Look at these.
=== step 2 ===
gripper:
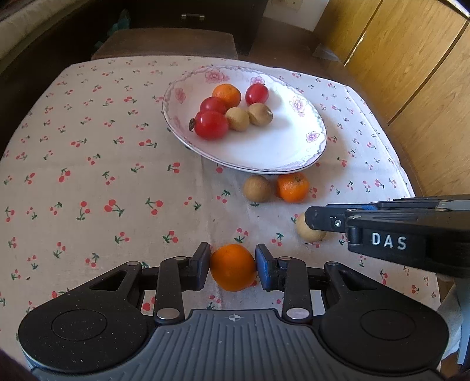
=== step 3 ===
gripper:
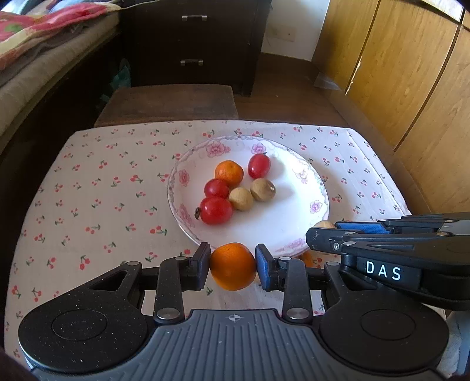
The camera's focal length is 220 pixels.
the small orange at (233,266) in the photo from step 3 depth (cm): 13.2
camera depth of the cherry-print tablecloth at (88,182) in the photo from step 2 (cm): 17.1
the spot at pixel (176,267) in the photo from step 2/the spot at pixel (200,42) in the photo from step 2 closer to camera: spot at pixel (176,267) in the photo from step 2
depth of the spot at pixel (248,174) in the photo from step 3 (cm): 28.4
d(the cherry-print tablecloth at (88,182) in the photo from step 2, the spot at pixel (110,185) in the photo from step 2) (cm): 2.4
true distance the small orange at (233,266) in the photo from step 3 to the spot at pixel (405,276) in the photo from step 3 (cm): 9.7
